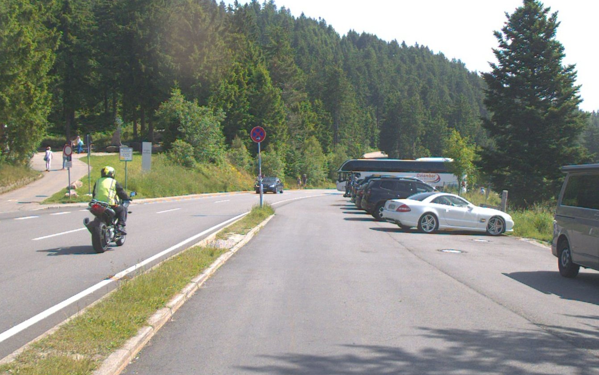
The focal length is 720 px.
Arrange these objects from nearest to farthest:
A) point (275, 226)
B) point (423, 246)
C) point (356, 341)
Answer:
point (356, 341) < point (423, 246) < point (275, 226)

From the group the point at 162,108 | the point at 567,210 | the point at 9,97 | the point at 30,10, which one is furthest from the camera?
the point at 162,108

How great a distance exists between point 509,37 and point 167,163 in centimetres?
3453

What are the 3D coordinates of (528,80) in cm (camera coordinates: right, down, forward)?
(1161, -516, 3612)

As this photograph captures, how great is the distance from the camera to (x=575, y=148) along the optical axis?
35.1 m

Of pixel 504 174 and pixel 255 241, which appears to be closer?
pixel 255 241

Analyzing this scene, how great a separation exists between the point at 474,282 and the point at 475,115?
26.6 meters

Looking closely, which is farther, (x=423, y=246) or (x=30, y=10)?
(x=30, y=10)

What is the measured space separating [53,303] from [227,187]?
6135 cm

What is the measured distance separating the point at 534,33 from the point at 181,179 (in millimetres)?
32011

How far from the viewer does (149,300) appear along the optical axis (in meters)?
8.12

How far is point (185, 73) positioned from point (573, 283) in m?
68.9

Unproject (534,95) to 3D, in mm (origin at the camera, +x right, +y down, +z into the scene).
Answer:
(11833, -4426, 35932)

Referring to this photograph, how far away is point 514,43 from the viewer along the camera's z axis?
119ft

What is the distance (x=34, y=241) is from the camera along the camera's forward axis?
1631cm

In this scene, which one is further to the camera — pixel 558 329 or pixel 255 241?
pixel 255 241

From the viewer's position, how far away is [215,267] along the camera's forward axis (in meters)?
12.0

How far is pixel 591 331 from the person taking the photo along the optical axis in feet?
25.1

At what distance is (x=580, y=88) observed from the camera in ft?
116

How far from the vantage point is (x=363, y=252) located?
16042 millimetres

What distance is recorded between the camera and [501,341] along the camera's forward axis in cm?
705

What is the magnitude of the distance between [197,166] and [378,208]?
136ft

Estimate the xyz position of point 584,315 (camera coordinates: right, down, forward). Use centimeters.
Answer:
(350, 149, 880)
